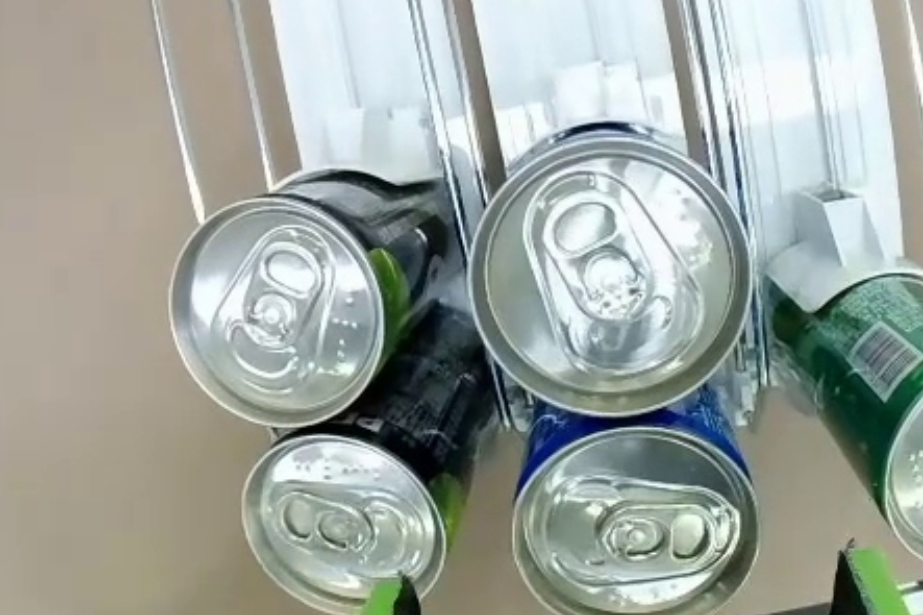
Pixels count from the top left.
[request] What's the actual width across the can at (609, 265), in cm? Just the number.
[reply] 5.1
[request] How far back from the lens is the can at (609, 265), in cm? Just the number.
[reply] 13.3
